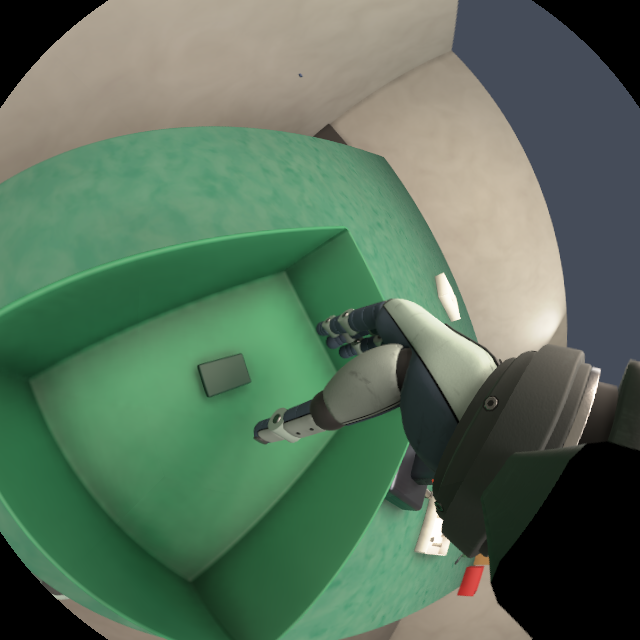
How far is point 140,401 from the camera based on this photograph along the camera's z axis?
5.75 inches

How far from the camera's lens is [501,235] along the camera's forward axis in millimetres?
1931

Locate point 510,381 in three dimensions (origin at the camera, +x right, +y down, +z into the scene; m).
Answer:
(0.044, 0.014, 0.039)

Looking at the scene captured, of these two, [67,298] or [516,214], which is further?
[516,214]

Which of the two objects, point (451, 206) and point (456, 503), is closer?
point (456, 503)

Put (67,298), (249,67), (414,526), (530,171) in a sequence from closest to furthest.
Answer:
(67,298) < (414,526) < (249,67) < (530,171)

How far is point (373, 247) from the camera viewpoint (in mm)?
614

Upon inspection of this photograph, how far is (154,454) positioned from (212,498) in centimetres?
6.9

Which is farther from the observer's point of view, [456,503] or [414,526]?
[414,526]

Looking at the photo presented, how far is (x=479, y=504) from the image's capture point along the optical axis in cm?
2.7

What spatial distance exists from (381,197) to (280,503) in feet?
3.59

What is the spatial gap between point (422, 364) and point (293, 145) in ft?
2.13

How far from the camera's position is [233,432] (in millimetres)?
200

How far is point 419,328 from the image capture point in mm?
82

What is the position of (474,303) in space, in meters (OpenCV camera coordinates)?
(2.016, -0.215, 2.549)

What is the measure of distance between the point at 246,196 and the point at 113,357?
293 mm

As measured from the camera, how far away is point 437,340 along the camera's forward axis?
0.231 ft

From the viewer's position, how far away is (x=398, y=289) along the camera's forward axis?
2.139 ft

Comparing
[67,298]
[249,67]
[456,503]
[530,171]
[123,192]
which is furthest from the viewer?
[530,171]

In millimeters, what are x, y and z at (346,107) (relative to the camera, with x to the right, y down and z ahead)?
(285, -2288, 1734)

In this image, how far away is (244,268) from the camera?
0.676ft

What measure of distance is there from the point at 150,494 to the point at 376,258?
2.132 feet

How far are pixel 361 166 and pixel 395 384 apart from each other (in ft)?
3.68
